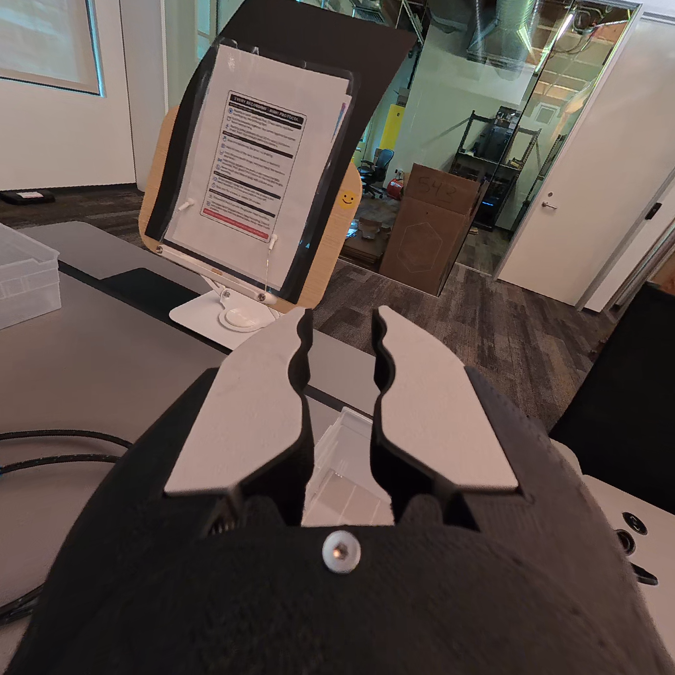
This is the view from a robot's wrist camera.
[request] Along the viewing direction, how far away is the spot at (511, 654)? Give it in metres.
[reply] Around 0.041 metres.
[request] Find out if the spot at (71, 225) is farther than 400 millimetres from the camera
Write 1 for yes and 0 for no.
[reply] 1
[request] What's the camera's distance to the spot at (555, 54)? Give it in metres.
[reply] Close to 3.507 metres.
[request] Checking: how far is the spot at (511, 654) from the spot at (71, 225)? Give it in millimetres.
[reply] Around 1048 millimetres, point to point.
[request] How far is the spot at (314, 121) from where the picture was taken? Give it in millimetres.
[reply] It's 423 millimetres away.
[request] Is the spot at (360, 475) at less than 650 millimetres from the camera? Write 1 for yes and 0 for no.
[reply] 1
